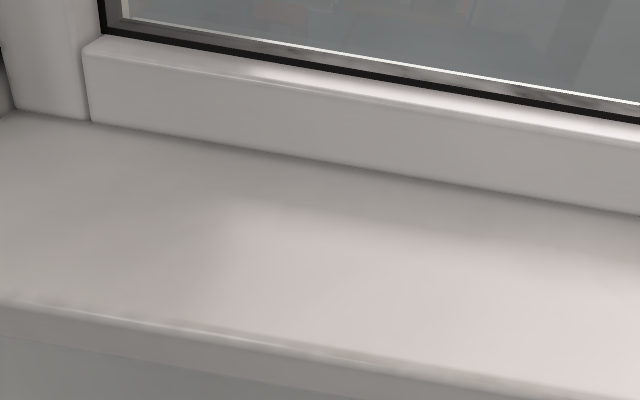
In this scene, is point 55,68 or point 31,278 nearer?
point 31,278

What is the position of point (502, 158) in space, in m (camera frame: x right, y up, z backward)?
(0.111, 0.025, -0.299)

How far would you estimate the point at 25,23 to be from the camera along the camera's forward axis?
0.927ft

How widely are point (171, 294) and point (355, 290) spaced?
0.082 m

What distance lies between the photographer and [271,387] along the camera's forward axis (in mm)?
314

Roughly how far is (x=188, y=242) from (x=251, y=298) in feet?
0.155

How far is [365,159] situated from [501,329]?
0.437ft

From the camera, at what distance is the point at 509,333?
219mm

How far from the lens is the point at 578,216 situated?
0.305 meters

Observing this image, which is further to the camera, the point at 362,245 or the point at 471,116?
the point at 471,116

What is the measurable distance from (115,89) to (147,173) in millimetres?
62

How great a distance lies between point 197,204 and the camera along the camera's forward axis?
264mm

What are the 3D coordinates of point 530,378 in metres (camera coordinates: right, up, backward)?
(0.086, -0.073, -0.201)

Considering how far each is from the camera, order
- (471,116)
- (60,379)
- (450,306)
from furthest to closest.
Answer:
1. (60,379)
2. (471,116)
3. (450,306)

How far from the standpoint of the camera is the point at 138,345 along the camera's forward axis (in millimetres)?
206

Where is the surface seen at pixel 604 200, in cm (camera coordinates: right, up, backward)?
(17.8, 0.0, -30.8)

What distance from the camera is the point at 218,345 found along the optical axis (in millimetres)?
200

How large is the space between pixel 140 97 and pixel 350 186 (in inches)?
5.51

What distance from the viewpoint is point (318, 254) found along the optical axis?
244mm

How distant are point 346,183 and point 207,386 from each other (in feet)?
0.529

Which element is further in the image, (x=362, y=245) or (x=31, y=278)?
(x=362, y=245)

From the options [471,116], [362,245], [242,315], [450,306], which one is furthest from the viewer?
[471,116]

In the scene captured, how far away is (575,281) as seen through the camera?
254mm
